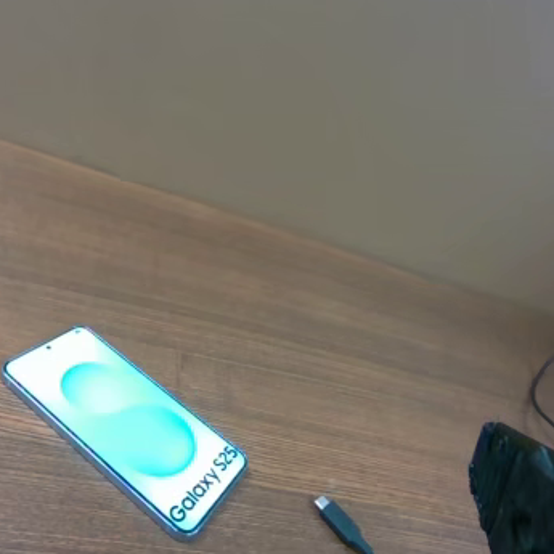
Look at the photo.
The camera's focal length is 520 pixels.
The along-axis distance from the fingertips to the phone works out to 6.0 in.
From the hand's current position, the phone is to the left.
